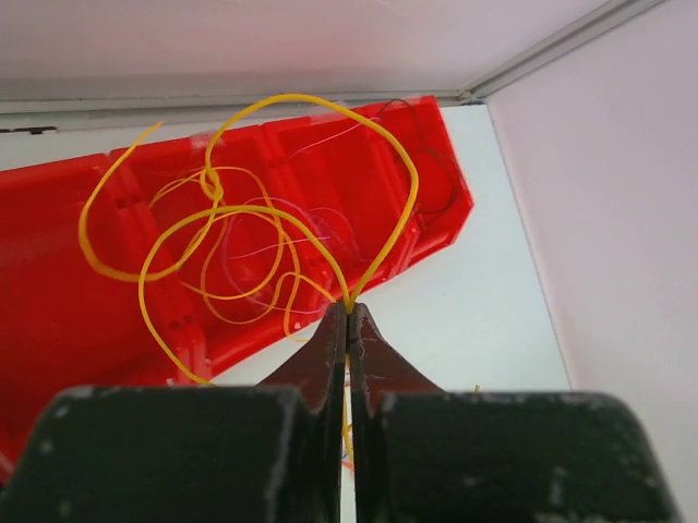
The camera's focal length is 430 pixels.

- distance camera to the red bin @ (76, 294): 12.5 inches.
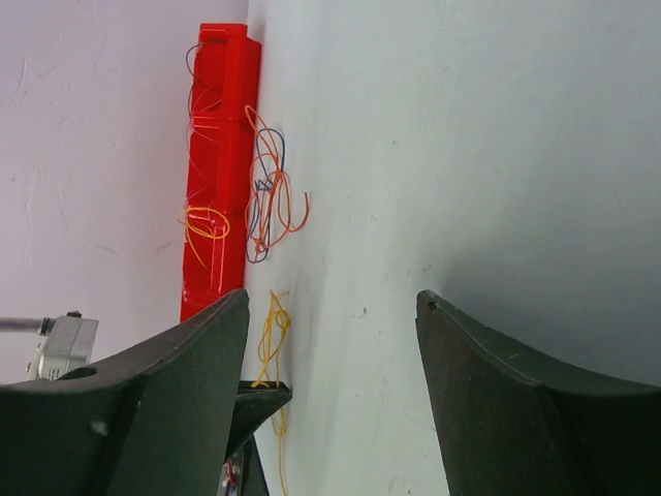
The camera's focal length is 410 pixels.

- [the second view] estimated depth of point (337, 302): 9.8 inches.
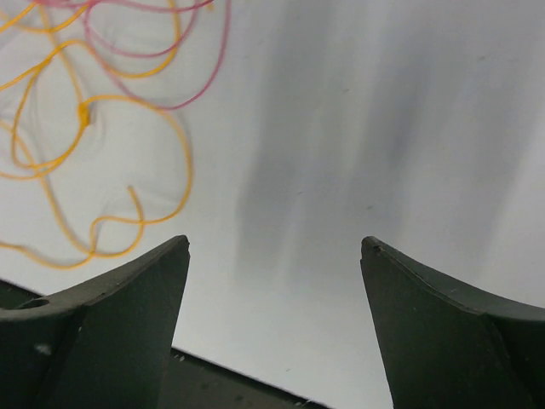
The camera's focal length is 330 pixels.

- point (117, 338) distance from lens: 3.3 inches.
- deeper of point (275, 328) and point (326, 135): Point (275, 328).
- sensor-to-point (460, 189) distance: 6.6 inches.
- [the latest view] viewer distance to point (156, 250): 4.8 inches.
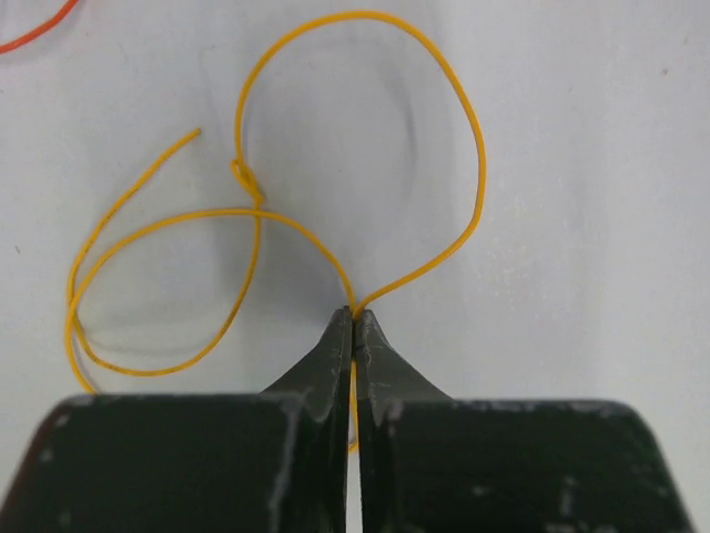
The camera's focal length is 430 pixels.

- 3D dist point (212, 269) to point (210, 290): 0.3 inches.
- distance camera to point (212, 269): 5.9 inches.
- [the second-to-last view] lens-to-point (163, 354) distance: 4.7 inches.
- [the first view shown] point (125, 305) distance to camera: 13.2 inches.
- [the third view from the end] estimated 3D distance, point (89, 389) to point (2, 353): 34.5 inches.
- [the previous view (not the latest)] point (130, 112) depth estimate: 8.2 inches.
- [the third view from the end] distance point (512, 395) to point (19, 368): 35.9 inches.
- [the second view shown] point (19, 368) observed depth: 28.5 inches.
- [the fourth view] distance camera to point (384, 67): 5.5 inches.
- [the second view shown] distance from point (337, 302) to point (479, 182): 5.2 inches.
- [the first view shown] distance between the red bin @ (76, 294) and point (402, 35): 16.1 inches.
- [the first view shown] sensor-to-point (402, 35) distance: 18.4 inches.
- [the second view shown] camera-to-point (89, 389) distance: 2.3 inches.
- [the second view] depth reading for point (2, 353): 28.1 inches.
